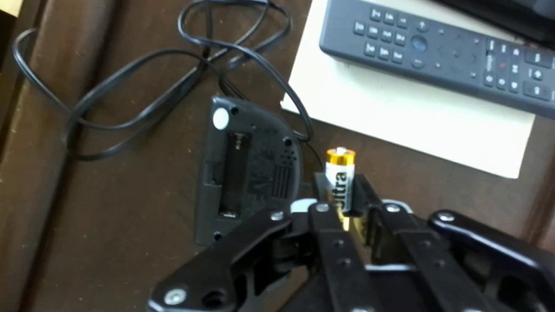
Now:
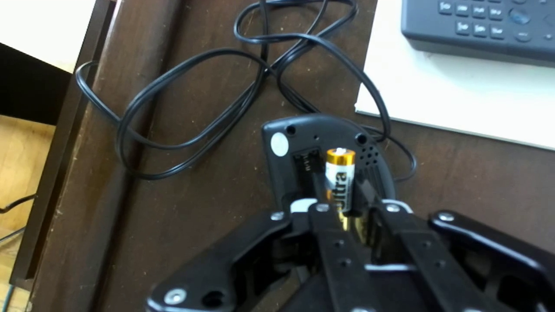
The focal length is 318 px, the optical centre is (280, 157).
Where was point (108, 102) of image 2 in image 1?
[46, 79]
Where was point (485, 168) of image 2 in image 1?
[383, 166]
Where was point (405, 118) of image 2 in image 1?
[323, 118]
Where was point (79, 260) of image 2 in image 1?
[20, 222]
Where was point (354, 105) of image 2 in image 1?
[280, 102]
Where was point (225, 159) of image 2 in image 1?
[162, 140]
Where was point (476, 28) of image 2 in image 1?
[381, 51]
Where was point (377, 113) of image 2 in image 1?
[298, 113]
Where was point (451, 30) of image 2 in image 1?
[360, 50]
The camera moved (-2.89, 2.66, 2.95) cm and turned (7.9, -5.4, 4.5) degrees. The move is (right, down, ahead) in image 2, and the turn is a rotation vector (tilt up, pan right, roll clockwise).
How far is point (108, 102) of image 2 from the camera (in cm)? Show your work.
Same point in image 1: (46, 79)
Lens distortion: small
With the camera's turn undone = (46, 79) rotated by (-7.9, 5.4, -4.5) degrees = (90, 143)
Parallax in y = 143 - 102 = 41 px
Pixels from centre = 143 - 157 = -14 px
Depth = (focal length * move down - pixels from centre * move ahead) / parallax = (318 * 2.66 - (-14) * 2.95) / 41 = (845.88 - (-41.3)) / 41 = 887.18 / 41 = 21.6 cm
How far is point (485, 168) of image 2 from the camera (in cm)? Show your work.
Same point in image 1: (383, 166)
Lens distortion: small
With the camera's turn undone = (383, 166) rotated by (-7.9, 5.4, -4.5) degrees = (421, 202)
Parallax in x = 421 - 485 = -64 px
Pixels from centre = 421 - 280 = 141 px
Depth = (focal length * move right - pixels from centre * move ahead) / parallax = (318 * (-2.89) - 141 * 2.95) / (-64) = (-919.02 - 415.95) / (-64) = -1334.97 / (-64) = 20.9 cm
